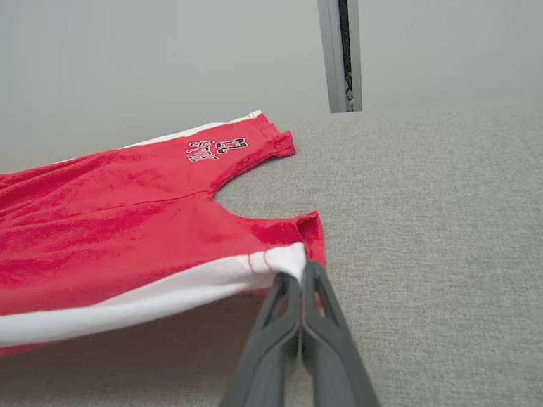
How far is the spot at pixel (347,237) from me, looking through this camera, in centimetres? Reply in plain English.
About 22.1 centimetres.
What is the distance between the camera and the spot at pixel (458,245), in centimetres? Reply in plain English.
It's 19.7 centimetres away.
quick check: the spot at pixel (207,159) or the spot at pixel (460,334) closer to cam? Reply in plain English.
The spot at pixel (460,334), I think.
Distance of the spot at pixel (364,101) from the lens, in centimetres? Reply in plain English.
Around 71.3 centimetres.
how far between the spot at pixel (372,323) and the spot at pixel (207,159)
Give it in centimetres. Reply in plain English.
Looks like 23.5 centimetres.
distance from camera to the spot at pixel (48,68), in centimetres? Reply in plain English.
I'd estimate 81.8 centimetres.
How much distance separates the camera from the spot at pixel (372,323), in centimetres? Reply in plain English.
16.8 centimetres or so.
